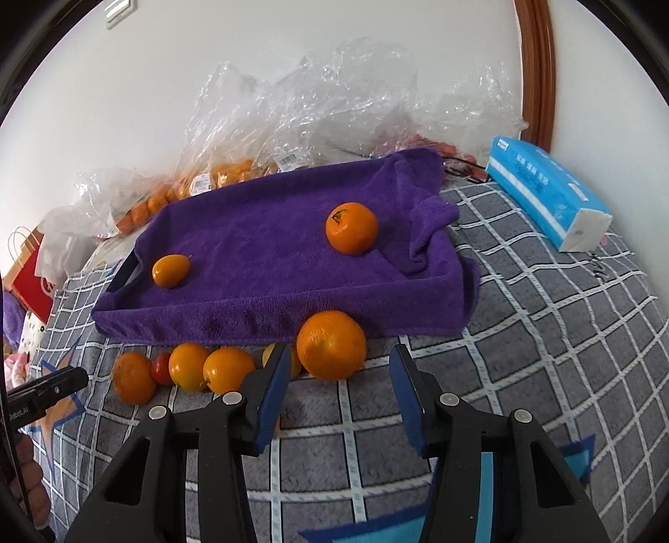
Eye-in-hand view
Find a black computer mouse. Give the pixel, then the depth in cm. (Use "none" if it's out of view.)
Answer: none
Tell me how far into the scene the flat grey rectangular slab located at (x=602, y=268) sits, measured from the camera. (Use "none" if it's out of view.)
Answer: none
Estimate the real-world distance between the point at (x=412, y=261) and the large orange located at (x=332, y=344). (Use "none" if it's out of view.)
Answer: 9.6cm
Depth of the purple towel located at (x=267, y=233) from the viewer? (Use "none" if it's out of view.)
Answer: 25.6cm
